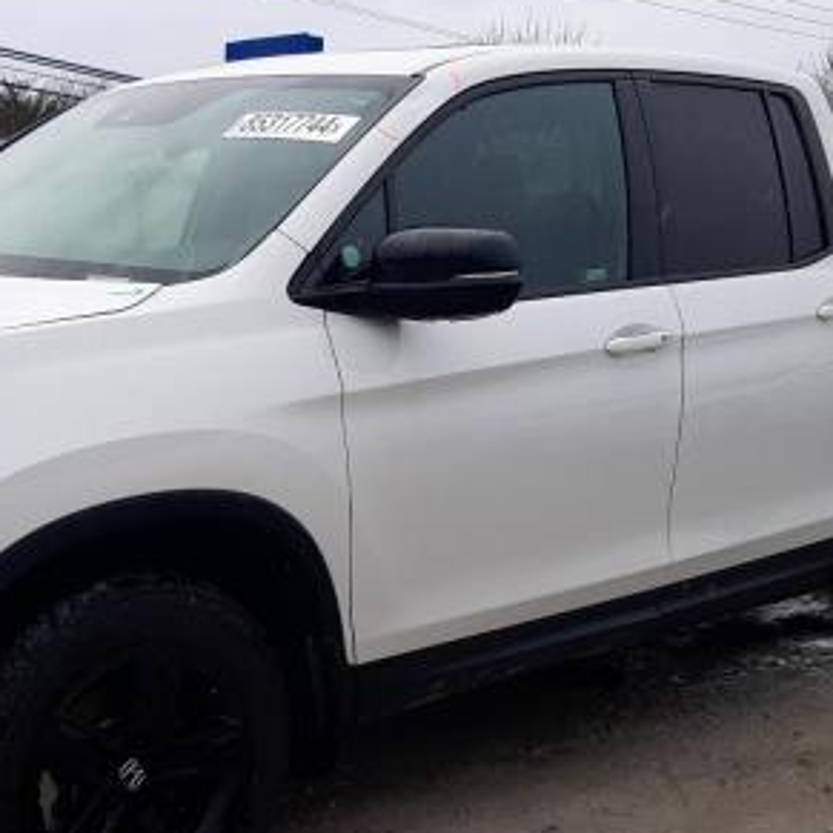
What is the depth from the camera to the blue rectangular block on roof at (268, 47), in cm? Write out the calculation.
Opposite edges: (223, 50), (325, 41)
Real span across the view ~ 32.1 cm
Span in the image = sqrt((325 - 223)**2 + (50 - 41)**2) = 102 px
Focal length ~ 1530 px
Depth = focal length * real span / span in the image = 1530 * 32.1 / 102 = 481.5 cm
